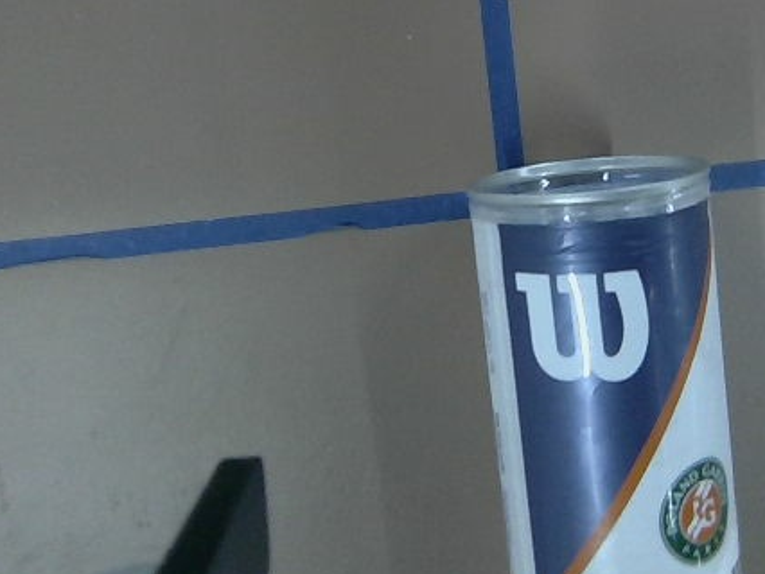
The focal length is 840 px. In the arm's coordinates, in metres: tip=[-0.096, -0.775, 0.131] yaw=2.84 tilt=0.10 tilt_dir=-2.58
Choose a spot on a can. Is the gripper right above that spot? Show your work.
Can: at (595, 248)
Where the gripper would land: (461, 317)
Error right in the picture ≈ 0.031 m
Error up in the picture ≈ 0.034 m
Picture right, in the arm's axes = (cos(yaw), sin(yaw)) = (cos(2.84), sin(2.84)) = (-0.955, 0.297)
Picture up, in the arm's axes = (-sin(yaw), cos(yaw)) = (-0.297, -0.955)
Move = error right · picture right + error up · picture up = 0.031 · (-0.955, 0.297) + 0.034 · (-0.297, -0.955) = (-0.040, -0.023) m
Goal = tip + move = (-0.096, -0.775) + (-0.040, -0.023) = (-0.136, -0.798) m
Length of the move = √((-0.040)² + (-0.023)²) = 0.046 m
Lined up (within 0.02 m)? 0.046 ≥ 0.02, so no
